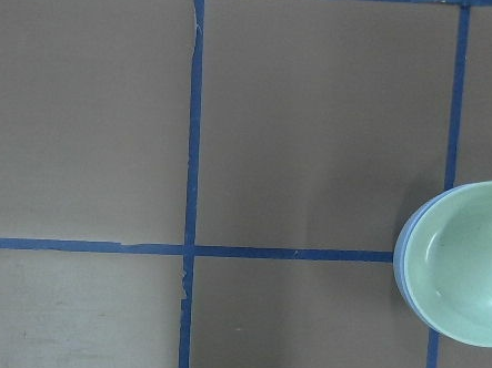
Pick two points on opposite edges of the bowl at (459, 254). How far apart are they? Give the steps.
Actual span ≈ 12.7 cm
Opposite edges: (458, 187), (458, 339)
Span in pixels = 339 - 187 = 152 px
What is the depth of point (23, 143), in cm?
47.3
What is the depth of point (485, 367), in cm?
50.2
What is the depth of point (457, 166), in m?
0.483
